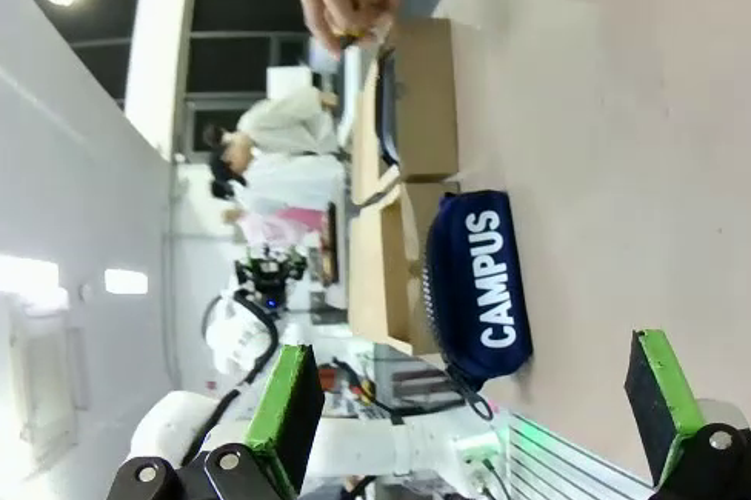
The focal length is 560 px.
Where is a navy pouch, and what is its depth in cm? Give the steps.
Pixel: (471, 273)
Edges: (458, 194), (487, 378)
Apparent span = √((487 - 458)² + (378 - 194)²) = 186 px
Physical span ≈ 20.1 cm
Depth = focal length · physical span / apparent span = 560 · 20.1 / 186 = 60.5 cm
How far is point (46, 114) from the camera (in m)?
2.615
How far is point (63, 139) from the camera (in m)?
2.880
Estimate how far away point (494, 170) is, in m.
0.665
